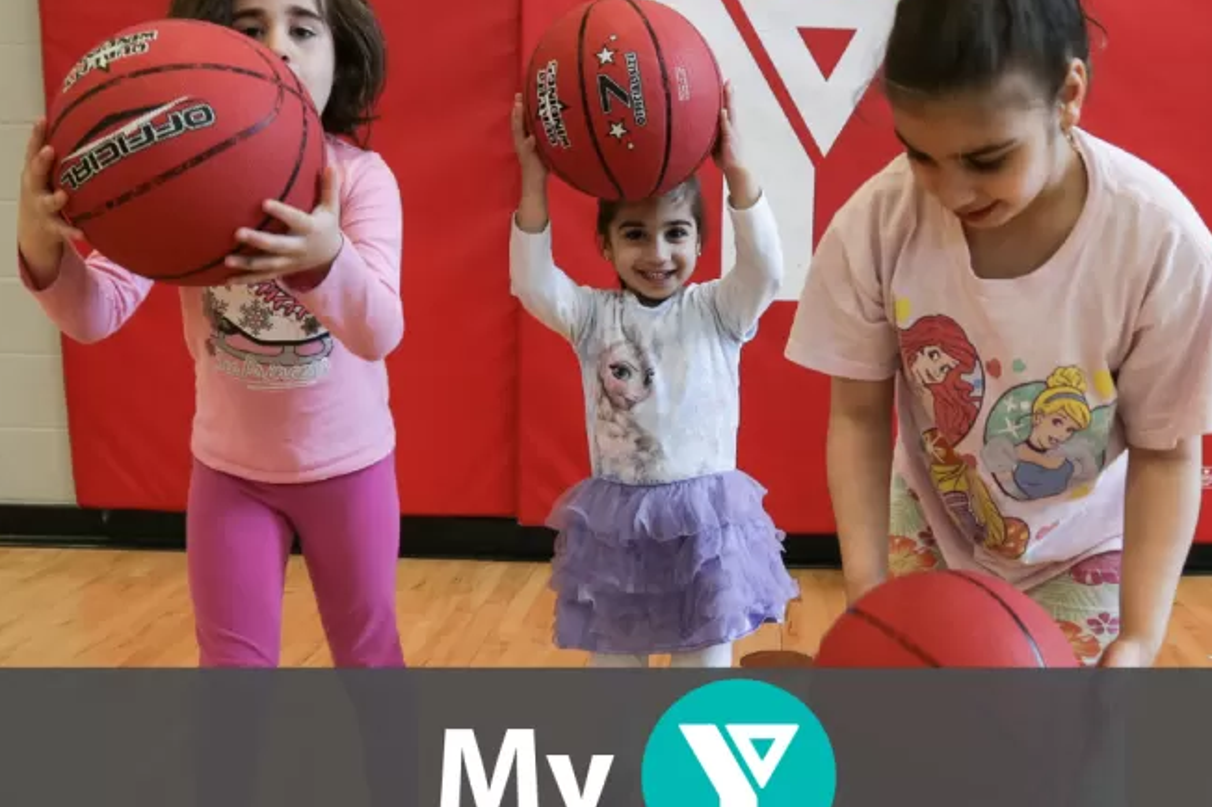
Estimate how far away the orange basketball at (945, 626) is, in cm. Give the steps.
Opposite edges: (813, 659), (1077, 659)
True size ≈ 27.5 cm
Size in the image = 1077 - 813 = 264 px
Focal length ≈ 1150 px
Distance = focal length * true size / size in the image = 1150 * 27.5 / 264 = 119.8 cm
